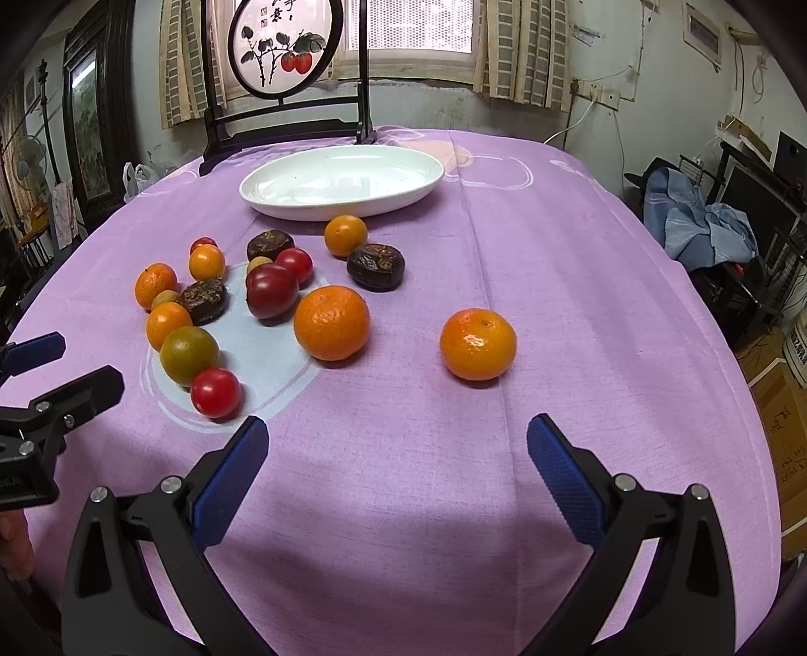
Q: Judging by the image, how wide do you think the larger orange near (332, 317) is? Reply in plain English.
A: About 4.4 centimetres across.
Q: Which is farther away in this picture, the red tomato near (217, 388) or the white plate? Reply in plain English.
A: The white plate is the more distant one.
